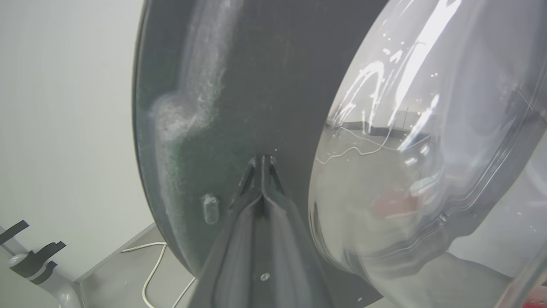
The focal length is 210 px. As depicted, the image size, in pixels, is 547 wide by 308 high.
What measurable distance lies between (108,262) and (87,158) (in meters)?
0.52

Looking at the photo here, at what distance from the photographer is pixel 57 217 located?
55.4cm

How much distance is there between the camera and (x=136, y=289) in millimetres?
744

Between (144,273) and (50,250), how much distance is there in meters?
0.33

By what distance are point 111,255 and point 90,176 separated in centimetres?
35.3

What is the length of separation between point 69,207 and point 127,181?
0.531ft

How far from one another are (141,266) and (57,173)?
1.638 ft

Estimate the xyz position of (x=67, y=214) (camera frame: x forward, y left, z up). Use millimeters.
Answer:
(574, 584, -191)

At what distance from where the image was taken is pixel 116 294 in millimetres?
731

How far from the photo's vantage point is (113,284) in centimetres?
75.4

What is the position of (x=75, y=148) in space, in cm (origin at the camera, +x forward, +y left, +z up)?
(53.2, 51.3, 0.0)

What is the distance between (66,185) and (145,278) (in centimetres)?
46.5

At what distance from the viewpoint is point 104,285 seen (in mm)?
749

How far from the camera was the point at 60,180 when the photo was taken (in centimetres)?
52.8

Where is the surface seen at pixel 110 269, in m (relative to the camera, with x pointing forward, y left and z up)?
(0.793, 0.634, -0.477)

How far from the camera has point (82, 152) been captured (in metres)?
0.55

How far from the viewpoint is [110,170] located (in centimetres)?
62.6

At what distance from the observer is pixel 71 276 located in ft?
2.09
